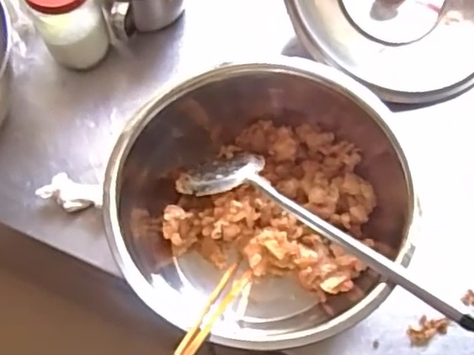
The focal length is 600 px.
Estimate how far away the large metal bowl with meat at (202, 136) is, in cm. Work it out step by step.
Opposite edges: (102, 202), (419, 202)
Physical size ≈ 36.7 cm
Size in pixels = 419 − 102 = 317 px
Depth = focal length × physical size / size in pixels = 600 × 36.7 / 317 = 69.5 cm
